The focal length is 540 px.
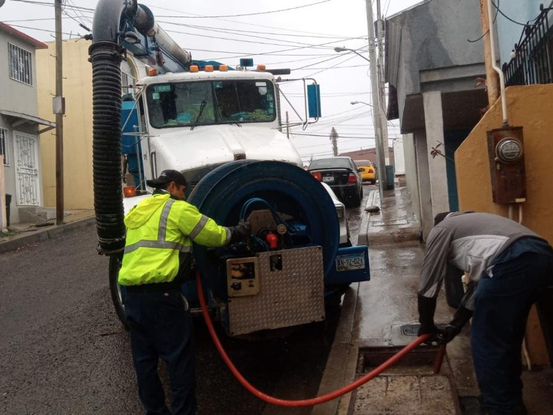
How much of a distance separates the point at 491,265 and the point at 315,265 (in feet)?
4.60

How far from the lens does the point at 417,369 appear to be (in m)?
4.47

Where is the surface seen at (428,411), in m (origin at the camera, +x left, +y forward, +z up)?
(-0.99, 3.50, -1.32)

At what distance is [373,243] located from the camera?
9.55 metres

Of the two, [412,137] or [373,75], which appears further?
[373,75]

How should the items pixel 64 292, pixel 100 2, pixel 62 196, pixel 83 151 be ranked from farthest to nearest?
pixel 83 151, pixel 62 196, pixel 64 292, pixel 100 2

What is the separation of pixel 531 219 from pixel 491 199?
1.09 feet

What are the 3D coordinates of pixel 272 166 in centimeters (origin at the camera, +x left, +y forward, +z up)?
(3, 440, 33)

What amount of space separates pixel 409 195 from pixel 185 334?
562 inches

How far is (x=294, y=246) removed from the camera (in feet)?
14.5

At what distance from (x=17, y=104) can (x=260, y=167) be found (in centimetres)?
1553

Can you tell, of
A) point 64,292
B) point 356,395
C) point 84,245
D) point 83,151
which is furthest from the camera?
point 83,151

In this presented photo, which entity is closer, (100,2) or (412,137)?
(100,2)

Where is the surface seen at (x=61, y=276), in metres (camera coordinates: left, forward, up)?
(3.48, 8.74, -1.11)

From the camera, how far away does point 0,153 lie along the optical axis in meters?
16.3

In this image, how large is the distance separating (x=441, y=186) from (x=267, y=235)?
14.2 ft

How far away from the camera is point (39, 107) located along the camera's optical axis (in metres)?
22.2

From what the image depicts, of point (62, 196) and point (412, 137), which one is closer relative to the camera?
point (412, 137)

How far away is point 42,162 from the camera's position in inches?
838

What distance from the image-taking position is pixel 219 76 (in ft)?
22.8

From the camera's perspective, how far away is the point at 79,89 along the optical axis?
21.7 meters

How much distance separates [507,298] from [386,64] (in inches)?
316

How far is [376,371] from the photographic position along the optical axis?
3487 mm
